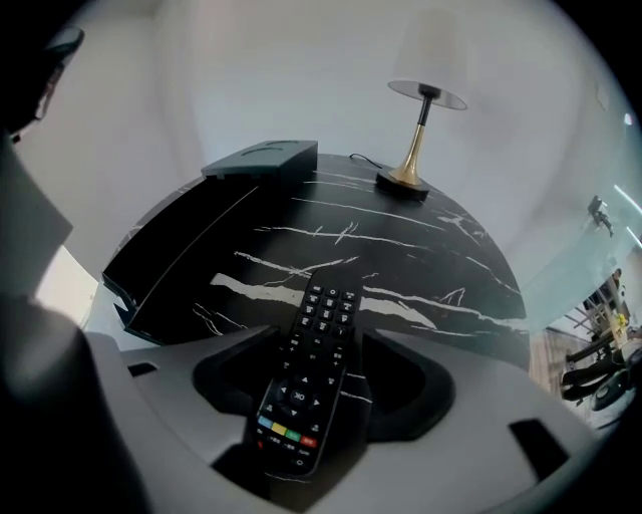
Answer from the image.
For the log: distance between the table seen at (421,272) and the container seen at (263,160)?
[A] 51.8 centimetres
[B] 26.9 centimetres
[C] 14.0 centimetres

B

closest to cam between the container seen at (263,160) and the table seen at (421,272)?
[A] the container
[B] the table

B

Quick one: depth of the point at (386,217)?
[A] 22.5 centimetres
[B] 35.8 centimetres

A

